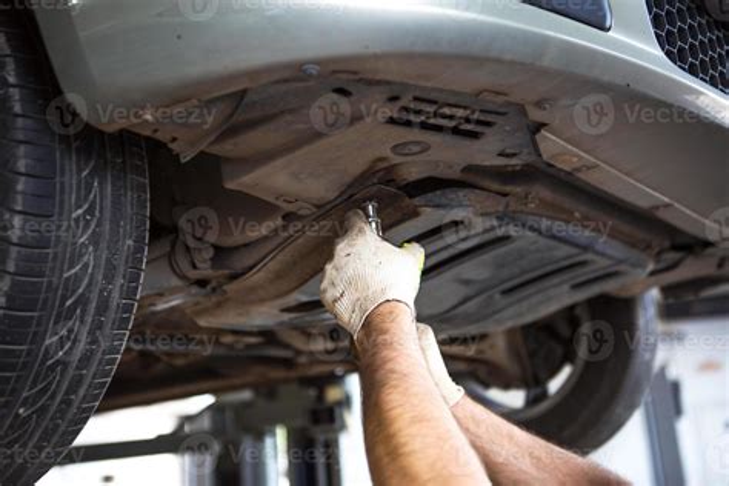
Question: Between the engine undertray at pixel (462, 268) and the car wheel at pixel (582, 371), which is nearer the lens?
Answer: the engine undertray

